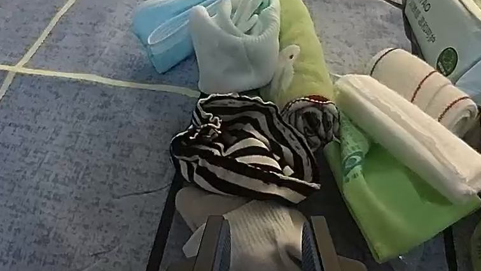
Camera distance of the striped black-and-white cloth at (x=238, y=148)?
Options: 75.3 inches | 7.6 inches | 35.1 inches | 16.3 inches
7.6 inches
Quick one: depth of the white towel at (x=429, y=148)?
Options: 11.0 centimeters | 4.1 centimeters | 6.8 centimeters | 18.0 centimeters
18.0 centimeters
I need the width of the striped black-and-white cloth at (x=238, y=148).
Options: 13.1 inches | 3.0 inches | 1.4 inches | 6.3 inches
3.0 inches
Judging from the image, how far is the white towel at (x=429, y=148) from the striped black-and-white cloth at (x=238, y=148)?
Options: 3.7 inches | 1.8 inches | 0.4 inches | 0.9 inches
3.7 inches
